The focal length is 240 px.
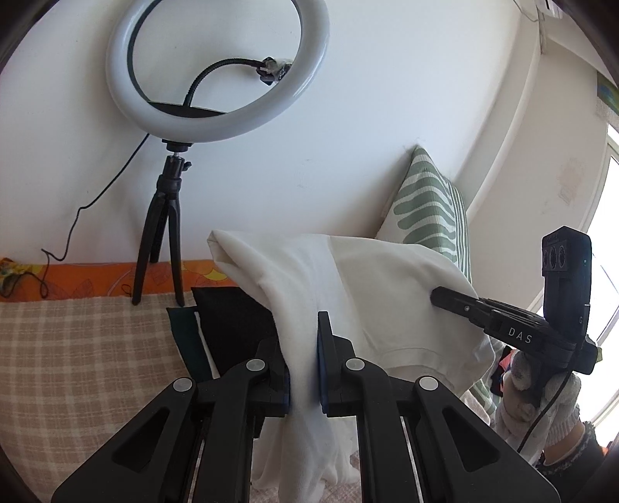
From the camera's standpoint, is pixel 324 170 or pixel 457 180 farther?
pixel 457 180

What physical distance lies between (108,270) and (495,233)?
1600 millimetres

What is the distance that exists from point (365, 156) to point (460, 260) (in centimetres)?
60.1

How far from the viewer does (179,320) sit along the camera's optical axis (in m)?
0.24

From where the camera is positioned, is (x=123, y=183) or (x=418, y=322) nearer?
(x=418, y=322)

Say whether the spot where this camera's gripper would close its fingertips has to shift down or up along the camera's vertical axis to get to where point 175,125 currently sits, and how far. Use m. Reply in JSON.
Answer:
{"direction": "up", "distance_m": 0.173}

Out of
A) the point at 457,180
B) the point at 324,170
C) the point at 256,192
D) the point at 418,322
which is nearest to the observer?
the point at 418,322

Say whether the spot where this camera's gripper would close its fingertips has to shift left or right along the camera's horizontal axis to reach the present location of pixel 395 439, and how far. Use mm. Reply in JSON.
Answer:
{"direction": "right", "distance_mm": 23}

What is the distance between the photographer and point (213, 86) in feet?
0.76

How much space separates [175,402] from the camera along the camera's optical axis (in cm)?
5.4

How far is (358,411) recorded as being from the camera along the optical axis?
6.5cm

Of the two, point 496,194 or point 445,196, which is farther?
point 496,194

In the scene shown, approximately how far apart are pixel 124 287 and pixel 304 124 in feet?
1.29

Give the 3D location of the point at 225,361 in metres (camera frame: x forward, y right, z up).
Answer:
(0.195, -0.073, -0.097)

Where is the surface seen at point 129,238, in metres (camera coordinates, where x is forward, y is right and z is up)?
(0.304, -0.281, 0.028)

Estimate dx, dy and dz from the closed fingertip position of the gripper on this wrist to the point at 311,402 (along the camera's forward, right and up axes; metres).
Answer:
(-0.048, 0.003, -0.023)

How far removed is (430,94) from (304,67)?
495 millimetres

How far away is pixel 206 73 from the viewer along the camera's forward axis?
0.18 meters

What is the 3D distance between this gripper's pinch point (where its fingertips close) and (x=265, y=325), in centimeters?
12.6

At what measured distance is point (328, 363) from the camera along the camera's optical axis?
0.08 m

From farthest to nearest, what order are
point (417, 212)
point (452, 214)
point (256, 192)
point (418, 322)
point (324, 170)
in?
point (452, 214)
point (417, 212)
point (324, 170)
point (256, 192)
point (418, 322)

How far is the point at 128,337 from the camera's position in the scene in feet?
0.74

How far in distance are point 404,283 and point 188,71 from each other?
1.136 feet

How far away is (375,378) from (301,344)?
0.03 m

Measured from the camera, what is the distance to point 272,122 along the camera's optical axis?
33.0cm

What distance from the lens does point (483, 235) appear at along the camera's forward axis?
108.4cm

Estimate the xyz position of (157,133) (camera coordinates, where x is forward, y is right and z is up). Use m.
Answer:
(0.196, -0.160, 0.134)
